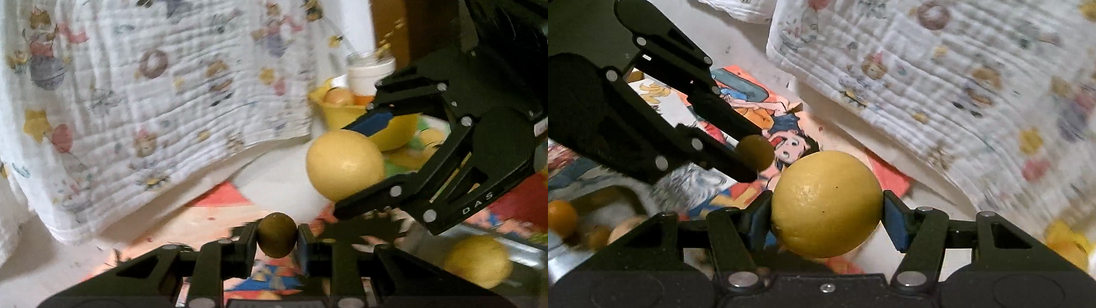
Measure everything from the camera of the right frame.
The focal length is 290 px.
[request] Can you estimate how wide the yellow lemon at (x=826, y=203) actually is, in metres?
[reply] 0.054
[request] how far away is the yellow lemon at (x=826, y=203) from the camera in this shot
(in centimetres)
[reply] 11.8
